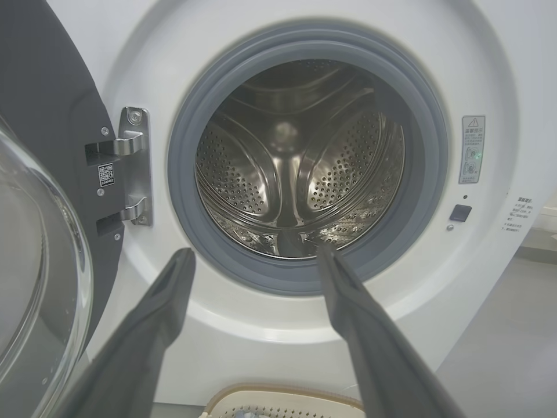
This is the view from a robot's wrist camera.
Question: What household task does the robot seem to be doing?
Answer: Loading or unloading laundry

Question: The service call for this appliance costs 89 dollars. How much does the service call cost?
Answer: The service call costs 89 dollars.

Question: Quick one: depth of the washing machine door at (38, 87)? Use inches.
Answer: 6.8 inches.

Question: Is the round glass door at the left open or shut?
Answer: The round glass door is open.

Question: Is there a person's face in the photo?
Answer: No, there isn't.

